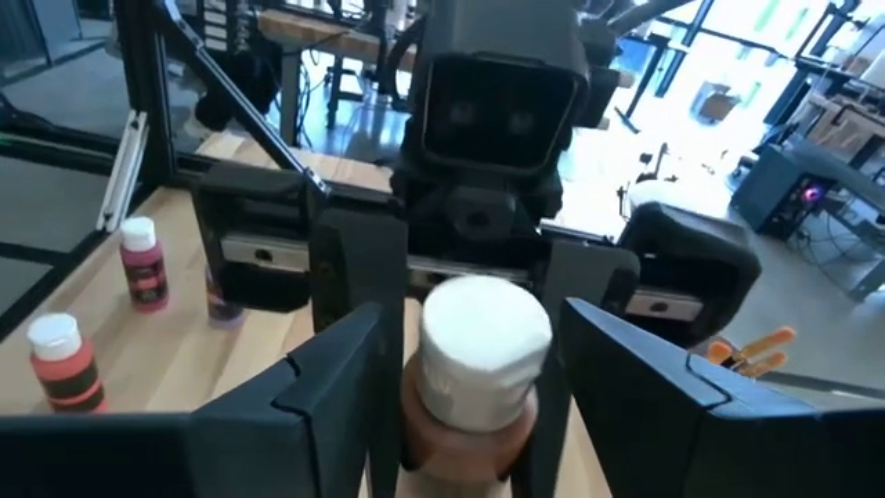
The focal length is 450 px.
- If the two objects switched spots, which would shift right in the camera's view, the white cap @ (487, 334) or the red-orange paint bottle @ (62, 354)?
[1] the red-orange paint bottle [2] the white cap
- 1
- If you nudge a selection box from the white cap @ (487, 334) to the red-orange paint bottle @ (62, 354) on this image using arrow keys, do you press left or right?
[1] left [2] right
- 1
